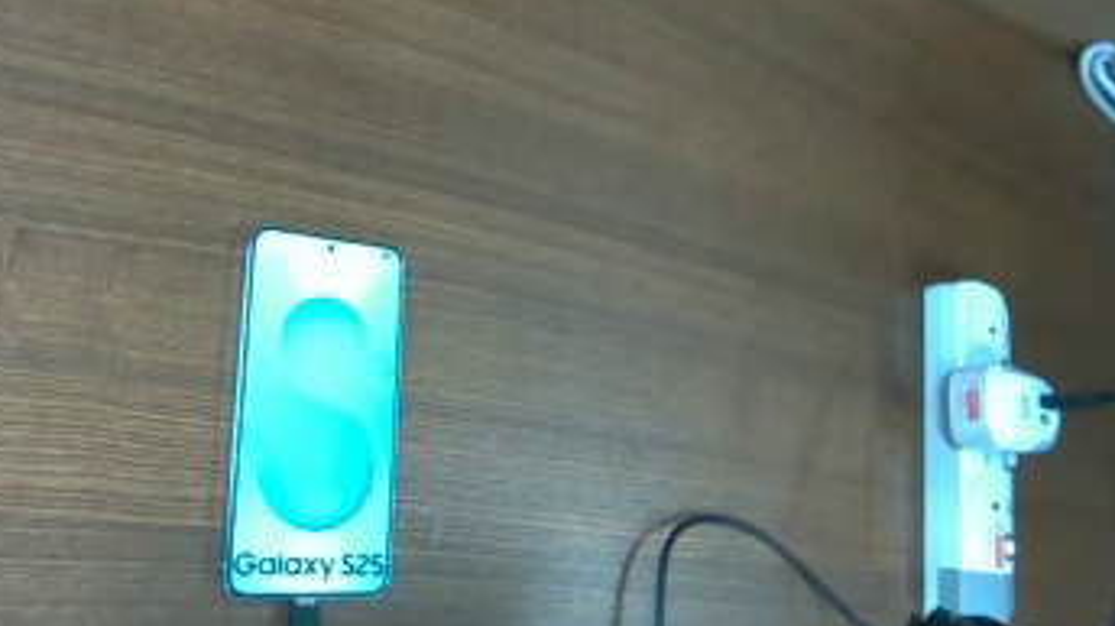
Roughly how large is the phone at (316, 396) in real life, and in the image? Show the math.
Physical size ≈ 14.4 cm
Endpoints: (306, 595), (324, 239)
Apparent size = √((324 - 306)² + (595 - 239)²) = 356 px
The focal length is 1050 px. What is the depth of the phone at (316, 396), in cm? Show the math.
Distance = focal length · physical size / apparent size = 1050 · 14.4 / 356 = 42.5 cm
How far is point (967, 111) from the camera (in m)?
0.72
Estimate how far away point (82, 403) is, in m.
0.39
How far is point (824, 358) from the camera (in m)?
0.61
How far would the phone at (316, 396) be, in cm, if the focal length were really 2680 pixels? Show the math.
Distance = focal length · physical size / apparent size = 2680 · 14.4 / 356 = 108.4 cm
